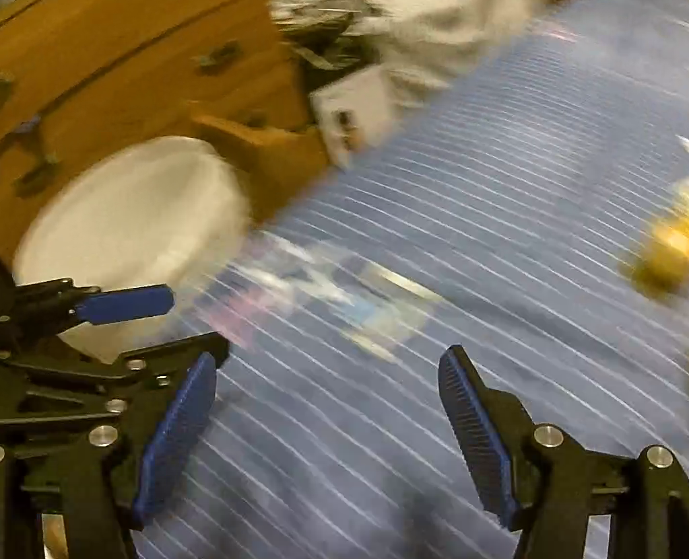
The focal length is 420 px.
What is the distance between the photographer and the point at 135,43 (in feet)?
1.927

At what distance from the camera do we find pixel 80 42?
514 millimetres

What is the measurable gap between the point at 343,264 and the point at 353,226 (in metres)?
0.040

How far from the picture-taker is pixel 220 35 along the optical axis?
27.40 inches

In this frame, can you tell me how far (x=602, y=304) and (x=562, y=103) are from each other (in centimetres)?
25.4

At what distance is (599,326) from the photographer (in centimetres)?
20.9

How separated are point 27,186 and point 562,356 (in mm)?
807

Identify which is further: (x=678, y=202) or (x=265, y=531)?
(x=678, y=202)

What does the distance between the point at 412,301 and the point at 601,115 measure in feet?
0.978

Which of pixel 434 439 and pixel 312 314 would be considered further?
pixel 312 314

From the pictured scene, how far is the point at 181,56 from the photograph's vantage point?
66.4 centimetres

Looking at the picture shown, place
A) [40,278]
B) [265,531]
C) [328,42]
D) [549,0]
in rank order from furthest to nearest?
[549,0]
[328,42]
[40,278]
[265,531]

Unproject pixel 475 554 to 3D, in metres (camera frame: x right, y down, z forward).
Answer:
(0.059, 0.123, 0.148)

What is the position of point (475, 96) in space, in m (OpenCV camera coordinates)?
(0.142, -0.192, 0.396)

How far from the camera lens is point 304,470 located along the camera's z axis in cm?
19.0

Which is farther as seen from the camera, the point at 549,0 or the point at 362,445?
the point at 549,0

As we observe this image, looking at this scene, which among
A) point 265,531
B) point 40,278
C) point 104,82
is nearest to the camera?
point 265,531

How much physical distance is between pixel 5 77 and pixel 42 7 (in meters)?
0.132

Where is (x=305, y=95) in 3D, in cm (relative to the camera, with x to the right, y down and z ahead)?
(-9.1, -43.8, 91.8)

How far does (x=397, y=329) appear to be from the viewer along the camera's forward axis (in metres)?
0.237

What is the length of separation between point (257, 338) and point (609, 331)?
0.211 meters

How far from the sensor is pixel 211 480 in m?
0.192

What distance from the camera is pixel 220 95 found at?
2.518ft
